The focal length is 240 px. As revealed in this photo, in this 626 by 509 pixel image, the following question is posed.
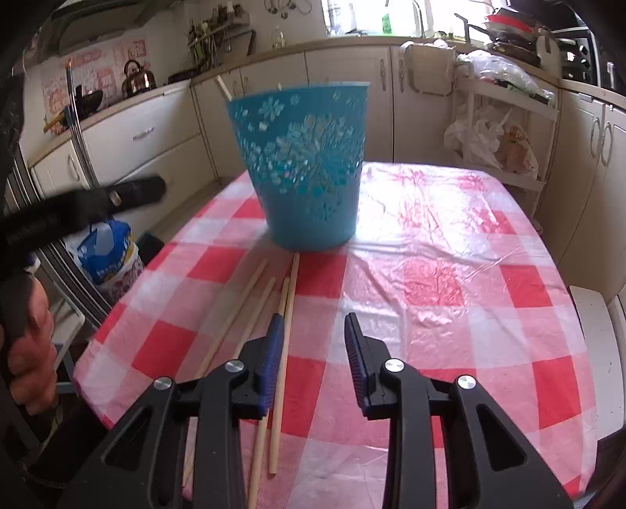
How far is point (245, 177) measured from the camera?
42.6 centimetres

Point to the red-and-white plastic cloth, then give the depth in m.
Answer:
(450, 274), 0.204 m

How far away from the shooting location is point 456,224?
0.258 m

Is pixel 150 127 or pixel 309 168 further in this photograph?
pixel 150 127

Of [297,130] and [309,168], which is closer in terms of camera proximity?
[297,130]

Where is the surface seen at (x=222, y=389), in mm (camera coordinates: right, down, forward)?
(-29, 40, 65)

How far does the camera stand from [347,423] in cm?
12.4

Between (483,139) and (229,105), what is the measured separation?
77.4 cm

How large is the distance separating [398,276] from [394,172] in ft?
0.798

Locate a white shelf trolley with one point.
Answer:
(507, 96)

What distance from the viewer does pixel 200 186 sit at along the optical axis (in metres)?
1.374

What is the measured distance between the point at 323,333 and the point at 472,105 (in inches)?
30.04

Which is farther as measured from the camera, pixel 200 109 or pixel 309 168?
pixel 200 109

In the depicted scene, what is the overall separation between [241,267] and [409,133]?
955 millimetres

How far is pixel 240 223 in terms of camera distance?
0.308m

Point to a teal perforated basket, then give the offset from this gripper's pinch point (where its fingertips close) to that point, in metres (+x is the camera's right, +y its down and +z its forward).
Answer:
[309, 164], offset (-0.005, -0.115, 0.052)

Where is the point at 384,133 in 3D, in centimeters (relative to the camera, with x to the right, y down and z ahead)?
(30.4, -56.0, 91.3)

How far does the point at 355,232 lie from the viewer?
0.268 meters

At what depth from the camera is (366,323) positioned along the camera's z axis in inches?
7.12

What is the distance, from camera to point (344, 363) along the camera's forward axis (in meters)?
0.157
